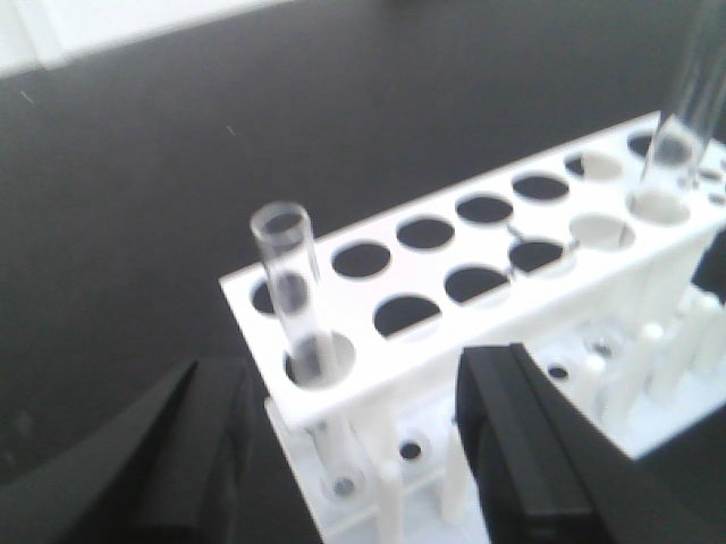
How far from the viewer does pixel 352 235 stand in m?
0.236

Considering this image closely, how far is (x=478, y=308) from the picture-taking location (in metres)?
0.202

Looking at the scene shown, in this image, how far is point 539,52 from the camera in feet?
1.840

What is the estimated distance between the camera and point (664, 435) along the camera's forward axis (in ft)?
0.845

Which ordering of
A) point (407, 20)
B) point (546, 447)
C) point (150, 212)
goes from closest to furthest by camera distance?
point (546, 447), point (150, 212), point (407, 20)

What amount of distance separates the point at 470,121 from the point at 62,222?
33.3cm

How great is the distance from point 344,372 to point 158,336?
0.182 metres

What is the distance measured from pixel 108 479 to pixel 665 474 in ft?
0.826

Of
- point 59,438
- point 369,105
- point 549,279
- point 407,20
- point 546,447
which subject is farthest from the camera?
point 407,20

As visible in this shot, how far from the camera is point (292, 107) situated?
1.727 feet

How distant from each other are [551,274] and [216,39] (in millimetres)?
576

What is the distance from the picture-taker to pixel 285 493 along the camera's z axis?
0.255 metres

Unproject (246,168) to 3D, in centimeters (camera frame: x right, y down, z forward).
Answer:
(-8.5, -6.6, 45.6)

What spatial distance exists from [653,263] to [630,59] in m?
0.371

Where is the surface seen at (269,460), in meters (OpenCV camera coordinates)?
(-0.038, 0.100, 0.266)

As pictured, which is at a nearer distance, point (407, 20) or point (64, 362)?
point (64, 362)

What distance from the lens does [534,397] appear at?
9.4 cm

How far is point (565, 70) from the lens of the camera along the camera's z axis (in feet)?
1.728

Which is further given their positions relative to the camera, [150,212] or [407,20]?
[407,20]

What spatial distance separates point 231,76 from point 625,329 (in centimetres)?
46.1

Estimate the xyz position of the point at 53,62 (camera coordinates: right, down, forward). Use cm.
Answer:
(-33.4, -21.1, 63.5)

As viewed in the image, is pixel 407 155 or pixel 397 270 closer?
pixel 397 270

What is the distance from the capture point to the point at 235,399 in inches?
3.93
